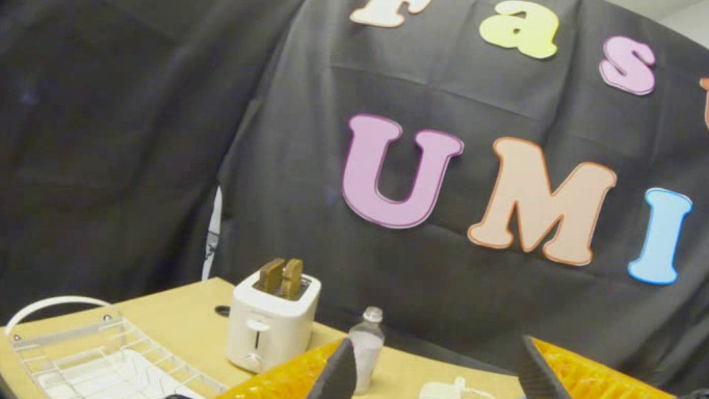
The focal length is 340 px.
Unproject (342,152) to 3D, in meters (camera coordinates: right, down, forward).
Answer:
(-0.038, -0.154, 0.969)

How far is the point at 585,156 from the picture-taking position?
745mm

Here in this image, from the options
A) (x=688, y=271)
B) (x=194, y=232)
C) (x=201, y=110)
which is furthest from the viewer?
(x=194, y=232)

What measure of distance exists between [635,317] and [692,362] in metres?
0.35

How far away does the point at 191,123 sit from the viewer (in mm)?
916

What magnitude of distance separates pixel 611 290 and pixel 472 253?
40.6 centimetres

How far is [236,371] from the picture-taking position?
1.668ft

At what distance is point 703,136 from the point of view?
0.60 metres

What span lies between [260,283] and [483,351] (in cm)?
62.3

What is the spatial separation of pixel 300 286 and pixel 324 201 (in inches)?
15.28

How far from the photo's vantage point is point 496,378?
0.61 meters

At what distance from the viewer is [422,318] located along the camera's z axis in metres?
0.85

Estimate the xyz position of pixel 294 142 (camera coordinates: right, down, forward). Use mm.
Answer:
(-187, -193, 1014)

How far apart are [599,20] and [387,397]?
4.427 feet

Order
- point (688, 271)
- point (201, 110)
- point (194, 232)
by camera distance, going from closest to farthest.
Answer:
point (688, 271)
point (201, 110)
point (194, 232)

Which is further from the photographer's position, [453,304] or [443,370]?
[453,304]

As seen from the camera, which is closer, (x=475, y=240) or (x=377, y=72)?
(x=475, y=240)

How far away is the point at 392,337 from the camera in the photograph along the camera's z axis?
34.45 inches

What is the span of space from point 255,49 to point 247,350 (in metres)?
1.00

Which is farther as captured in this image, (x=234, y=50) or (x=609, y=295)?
(x=234, y=50)

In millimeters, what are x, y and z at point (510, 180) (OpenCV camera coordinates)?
(398, -60, 807)

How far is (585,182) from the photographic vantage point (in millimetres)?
737

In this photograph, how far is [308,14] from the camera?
3.479 ft
